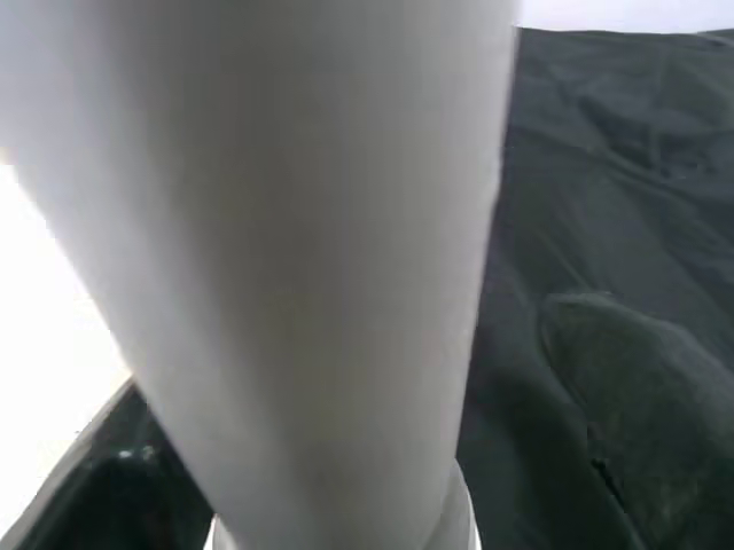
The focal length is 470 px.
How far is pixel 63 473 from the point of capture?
73 mm

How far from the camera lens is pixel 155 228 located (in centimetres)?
8.8

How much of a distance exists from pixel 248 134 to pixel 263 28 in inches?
0.66

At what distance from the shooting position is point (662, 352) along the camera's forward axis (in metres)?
0.062

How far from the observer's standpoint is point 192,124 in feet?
0.247

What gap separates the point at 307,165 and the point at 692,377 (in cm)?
6.1

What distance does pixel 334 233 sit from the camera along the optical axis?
76 mm

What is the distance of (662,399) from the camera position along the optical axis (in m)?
0.061

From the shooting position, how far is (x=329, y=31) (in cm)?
8.0

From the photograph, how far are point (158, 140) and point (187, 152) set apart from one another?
11 mm

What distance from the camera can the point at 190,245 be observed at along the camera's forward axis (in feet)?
0.255

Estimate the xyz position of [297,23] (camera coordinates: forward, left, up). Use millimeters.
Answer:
(75, 11, 40)

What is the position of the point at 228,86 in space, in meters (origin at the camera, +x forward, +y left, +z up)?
(0.073, 0.022, 0.029)

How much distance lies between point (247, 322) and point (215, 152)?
2.8 cm

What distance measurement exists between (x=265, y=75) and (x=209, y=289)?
3.5cm

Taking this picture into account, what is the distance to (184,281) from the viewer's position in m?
0.080

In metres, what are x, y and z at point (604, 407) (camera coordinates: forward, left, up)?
(0.070, -0.036, -0.021)

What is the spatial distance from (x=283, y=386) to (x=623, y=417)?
0.049m
